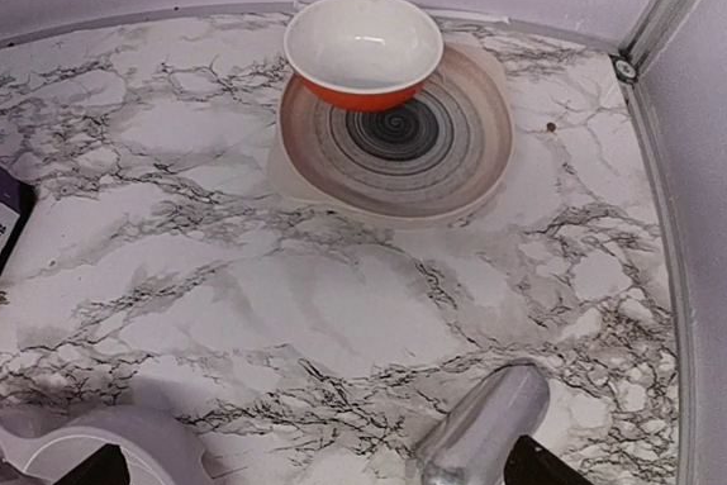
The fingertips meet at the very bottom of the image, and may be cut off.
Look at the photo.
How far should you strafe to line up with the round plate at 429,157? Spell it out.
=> Right: nine centimetres
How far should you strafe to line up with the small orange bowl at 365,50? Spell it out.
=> Right: four centimetres
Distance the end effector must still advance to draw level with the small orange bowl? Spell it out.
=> Thirty-one centimetres
